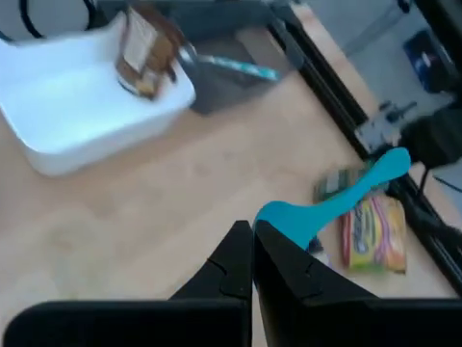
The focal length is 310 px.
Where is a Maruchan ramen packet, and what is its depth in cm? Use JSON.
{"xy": [373, 225], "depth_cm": 48.6}
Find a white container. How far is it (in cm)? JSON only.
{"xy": [76, 119], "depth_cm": 37.8}
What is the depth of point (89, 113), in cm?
38.8
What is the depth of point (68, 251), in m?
0.324
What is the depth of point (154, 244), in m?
0.366
